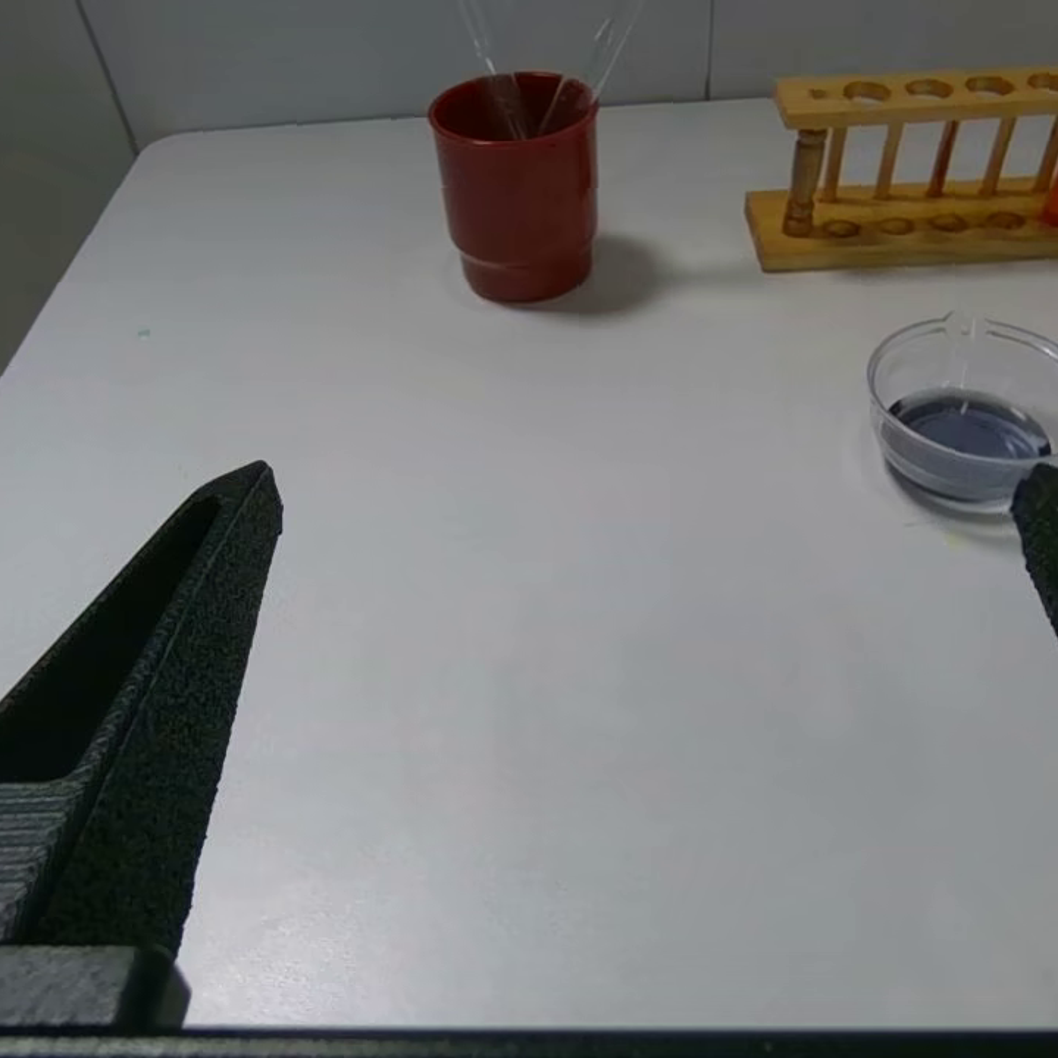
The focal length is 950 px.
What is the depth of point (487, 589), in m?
0.364
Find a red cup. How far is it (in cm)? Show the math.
Position in the image: (516, 181)
Edge pixels: (445, 197), (596, 177)
Size in pixels = √((596 − 445)² + (197 − 177)²) = 152 px
Real size ≈ 7.4 cm
Distance = focal length × real size ÷ size in pixels = 950 × 7.4 ÷ 152 = 46.2 cm
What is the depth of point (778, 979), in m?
0.265
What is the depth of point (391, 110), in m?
0.661
